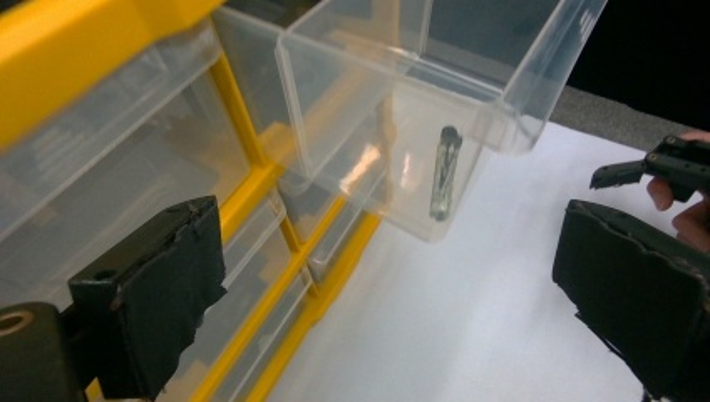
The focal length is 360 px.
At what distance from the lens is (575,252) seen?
0.273 feet

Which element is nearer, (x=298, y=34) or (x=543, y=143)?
(x=298, y=34)

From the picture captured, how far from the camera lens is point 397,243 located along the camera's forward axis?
393 mm

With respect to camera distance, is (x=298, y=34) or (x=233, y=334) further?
(x=233, y=334)

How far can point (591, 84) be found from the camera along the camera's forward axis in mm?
1211

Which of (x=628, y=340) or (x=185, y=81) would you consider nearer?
(x=628, y=340)

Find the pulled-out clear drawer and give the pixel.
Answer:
(436, 101)

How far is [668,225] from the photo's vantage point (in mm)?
392

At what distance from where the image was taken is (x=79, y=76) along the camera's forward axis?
0.287 ft

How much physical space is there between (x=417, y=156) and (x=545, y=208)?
0.35 meters

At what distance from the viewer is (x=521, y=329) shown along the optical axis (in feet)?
1.11

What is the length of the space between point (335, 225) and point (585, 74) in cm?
127.3

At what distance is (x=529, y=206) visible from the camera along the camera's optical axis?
41.1 cm

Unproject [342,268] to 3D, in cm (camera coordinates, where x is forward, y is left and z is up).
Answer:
(35.4, 1.2, -6.5)

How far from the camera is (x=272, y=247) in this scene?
22.6cm

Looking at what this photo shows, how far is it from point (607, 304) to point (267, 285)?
0.20 m

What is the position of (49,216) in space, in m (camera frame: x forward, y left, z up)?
(0.105, 0.089, -0.004)

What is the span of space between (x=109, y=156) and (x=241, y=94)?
2.08 inches
